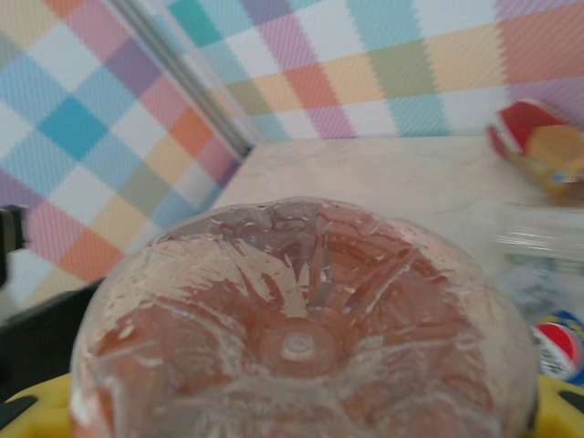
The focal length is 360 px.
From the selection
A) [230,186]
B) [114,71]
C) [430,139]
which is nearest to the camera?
[430,139]

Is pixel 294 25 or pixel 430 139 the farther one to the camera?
pixel 430 139

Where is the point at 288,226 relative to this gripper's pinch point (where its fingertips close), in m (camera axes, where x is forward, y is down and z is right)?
(0.009, -0.033, -0.001)

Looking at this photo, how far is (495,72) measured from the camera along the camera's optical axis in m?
0.457

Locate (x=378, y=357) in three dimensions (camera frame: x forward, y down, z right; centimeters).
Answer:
(7.3, 2.8, 1.8)

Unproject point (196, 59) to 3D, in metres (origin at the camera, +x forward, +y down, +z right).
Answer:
(0.739, -0.333, -0.189)

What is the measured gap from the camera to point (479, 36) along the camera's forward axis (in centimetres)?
43.1

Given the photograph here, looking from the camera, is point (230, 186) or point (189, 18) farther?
point (230, 186)

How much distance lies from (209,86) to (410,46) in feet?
1.521

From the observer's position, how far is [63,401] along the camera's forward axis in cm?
6.1

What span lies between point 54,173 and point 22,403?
69.3cm

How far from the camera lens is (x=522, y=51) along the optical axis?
42.1cm

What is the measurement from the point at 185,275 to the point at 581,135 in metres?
0.470

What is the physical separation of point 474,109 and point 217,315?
552 millimetres

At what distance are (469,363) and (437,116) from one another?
1.845ft

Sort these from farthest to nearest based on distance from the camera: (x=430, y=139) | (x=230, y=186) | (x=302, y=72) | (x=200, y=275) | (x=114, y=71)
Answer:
(x=230, y=186) → (x=114, y=71) → (x=302, y=72) → (x=430, y=139) → (x=200, y=275)

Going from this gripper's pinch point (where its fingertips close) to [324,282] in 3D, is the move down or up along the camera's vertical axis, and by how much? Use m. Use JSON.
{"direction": "up", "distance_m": 0.020}

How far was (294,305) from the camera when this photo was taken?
85mm

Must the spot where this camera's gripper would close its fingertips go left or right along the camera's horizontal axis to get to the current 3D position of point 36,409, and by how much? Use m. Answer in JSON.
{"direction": "left", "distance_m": 0.043}

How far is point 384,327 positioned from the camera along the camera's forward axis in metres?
0.078

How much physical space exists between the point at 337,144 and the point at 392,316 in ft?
2.154

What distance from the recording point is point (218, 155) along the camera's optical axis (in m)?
0.890

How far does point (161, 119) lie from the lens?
770 millimetres

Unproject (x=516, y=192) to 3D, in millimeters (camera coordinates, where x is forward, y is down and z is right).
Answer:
(452, -36, 291)

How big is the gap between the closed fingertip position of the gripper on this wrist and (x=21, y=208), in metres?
0.154

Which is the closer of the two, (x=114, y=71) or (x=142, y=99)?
(x=114, y=71)

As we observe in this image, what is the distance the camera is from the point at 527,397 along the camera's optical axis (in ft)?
0.197
